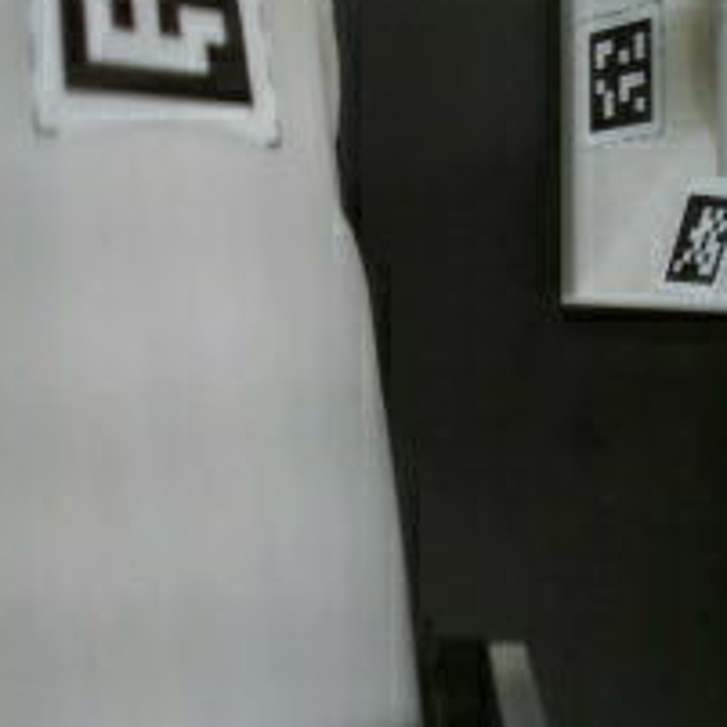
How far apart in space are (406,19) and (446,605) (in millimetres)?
117

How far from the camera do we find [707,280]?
0.688ft

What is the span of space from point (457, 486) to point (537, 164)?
7.4 cm

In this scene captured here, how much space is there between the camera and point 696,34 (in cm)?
18.8

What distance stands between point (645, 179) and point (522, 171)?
4.1cm

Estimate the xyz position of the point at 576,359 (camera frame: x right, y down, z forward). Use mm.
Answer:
(79, -1, 212)

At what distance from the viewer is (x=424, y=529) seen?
7.82 inches

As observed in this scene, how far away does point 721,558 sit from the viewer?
22.0 cm

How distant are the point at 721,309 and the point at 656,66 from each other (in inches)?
2.41

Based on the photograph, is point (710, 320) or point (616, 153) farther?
point (710, 320)

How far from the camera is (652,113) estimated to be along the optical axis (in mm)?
194

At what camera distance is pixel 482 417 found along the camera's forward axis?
204mm

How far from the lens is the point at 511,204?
0.687ft

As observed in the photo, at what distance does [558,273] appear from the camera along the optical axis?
21.2 centimetres

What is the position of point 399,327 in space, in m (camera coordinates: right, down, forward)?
(0.013, -0.007, 0.200)

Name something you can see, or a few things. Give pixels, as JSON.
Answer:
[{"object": "shade", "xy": [175, 410]}]

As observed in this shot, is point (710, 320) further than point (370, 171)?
Yes
